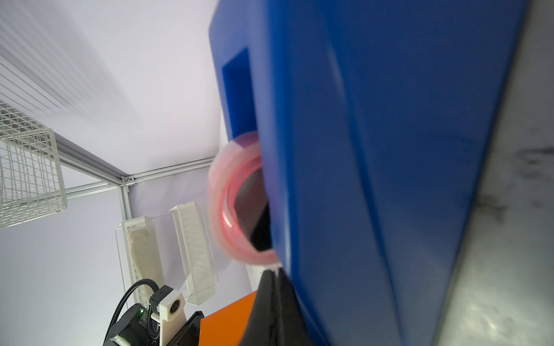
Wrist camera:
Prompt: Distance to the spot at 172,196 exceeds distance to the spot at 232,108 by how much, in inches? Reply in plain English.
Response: Relative to the camera, the spot at 172,196 is deeper than the spot at 232,108 by 30.2 inches.

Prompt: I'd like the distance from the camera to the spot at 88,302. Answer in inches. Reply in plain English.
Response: The spot at 88,302 has a depth from the camera of 26.7 inches.

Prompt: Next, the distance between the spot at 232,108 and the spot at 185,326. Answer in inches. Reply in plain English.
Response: The estimated distance from the spot at 185,326 to the spot at 232,108 is 17.2 inches.

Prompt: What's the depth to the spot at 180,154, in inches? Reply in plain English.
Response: The depth of the spot at 180,154 is 29.6 inches.

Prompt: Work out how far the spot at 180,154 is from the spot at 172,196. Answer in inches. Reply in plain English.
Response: Measured in 3D, the distance from the spot at 180,154 to the spot at 172,196 is 7.8 inches.

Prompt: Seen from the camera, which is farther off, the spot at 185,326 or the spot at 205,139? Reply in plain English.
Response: In this photo, of the spot at 185,326 and the spot at 205,139, the more distant one is the spot at 205,139.

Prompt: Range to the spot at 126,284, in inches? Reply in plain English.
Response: The spot at 126,284 is at a depth of 28.2 inches.

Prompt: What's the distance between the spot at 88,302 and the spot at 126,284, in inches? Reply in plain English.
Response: Between the spot at 88,302 and the spot at 126,284, the distance is 4.7 inches.

